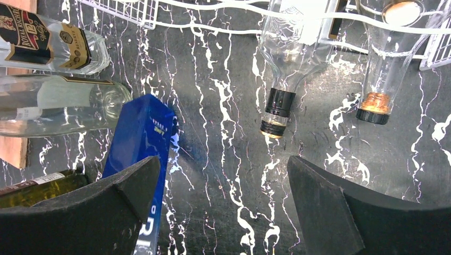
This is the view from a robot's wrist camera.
<question>In the camera view, which side of the gold label @ (72, 36), left or right, faces toward the gripper?</question>
<answer>right</answer>
<question>If a rail moved the gripper sideways until it reached the gold label @ (72, 36), would it carry the gripper left or right in the camera image?</question>
<answer>left</answer>
